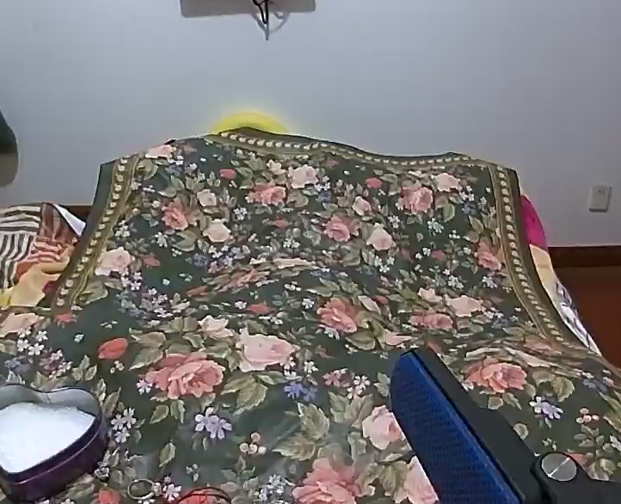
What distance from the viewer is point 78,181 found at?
1.74 m

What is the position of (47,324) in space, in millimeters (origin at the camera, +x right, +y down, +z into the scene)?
(-255, 76, 476)

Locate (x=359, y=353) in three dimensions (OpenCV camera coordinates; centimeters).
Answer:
(4.5, 9.0, 46.7)

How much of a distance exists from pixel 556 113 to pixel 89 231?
4.838 ft

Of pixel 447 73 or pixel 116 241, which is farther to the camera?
pixel 447 73

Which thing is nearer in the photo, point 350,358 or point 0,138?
point 350,358

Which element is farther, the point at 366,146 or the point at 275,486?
the point at 366,146

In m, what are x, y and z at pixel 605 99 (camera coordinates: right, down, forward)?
(1.030, -0.461, 1.541)

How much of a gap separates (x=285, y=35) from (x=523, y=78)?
77.0cm

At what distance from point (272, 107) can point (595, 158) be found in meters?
1.13

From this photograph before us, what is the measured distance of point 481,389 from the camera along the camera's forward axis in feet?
1.27

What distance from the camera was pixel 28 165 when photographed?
1.71 metres

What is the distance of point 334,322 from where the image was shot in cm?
56.9

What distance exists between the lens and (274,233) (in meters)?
0.80

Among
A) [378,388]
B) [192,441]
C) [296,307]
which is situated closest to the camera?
[192,441]

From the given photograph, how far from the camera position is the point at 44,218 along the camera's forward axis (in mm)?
1111

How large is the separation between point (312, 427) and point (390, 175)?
61.4 cm

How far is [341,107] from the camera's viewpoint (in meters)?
1.60

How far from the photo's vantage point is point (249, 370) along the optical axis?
436 millimetres

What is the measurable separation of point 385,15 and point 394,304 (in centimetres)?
109.0

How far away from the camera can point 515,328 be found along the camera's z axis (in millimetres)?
655

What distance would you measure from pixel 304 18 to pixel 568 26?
2.832 feet

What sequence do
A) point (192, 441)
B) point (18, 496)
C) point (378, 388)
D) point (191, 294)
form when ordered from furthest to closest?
point (191, 294)
point (378, 388)
point (192, 441)
point (18, 496)
